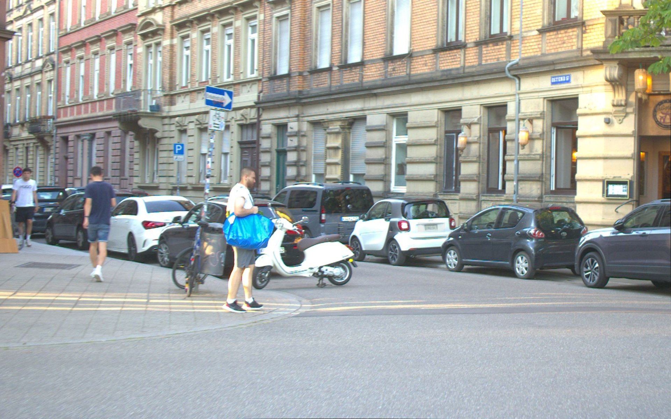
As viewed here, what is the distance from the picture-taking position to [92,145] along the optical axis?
62.8 metres

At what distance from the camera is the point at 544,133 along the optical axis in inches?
1107

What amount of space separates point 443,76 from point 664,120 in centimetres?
803

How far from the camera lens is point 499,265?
24181 millimetres

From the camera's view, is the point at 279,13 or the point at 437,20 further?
the point at 279,13

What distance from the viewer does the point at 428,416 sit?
26.5 ft

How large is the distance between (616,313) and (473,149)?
49.3ft

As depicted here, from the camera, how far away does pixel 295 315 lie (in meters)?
15.6

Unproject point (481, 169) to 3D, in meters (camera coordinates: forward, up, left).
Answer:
(30.67, 0.91, -3.79)

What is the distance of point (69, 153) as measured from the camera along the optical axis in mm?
65451

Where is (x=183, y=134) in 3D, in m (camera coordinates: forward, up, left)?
(49.96, 2.92, 6.26)

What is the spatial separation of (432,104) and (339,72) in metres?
5.63

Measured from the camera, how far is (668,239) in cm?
1953

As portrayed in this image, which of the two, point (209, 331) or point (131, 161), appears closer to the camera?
point (209, 331)

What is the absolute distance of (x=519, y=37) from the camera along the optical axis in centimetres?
2938

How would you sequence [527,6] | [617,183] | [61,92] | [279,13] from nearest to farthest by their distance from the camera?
[617,183], [527,6], [279,13], [61,92]

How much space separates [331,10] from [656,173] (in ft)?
47.7

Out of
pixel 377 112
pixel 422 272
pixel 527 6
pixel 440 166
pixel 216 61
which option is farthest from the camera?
pixel 216 61

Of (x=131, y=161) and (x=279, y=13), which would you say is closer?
(x=279, y=13)

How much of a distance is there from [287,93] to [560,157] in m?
14.8

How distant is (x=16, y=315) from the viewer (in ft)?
46.2

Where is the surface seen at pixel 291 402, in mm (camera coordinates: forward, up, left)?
(8349, -1369, 293)

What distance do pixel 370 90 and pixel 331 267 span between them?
16.7m
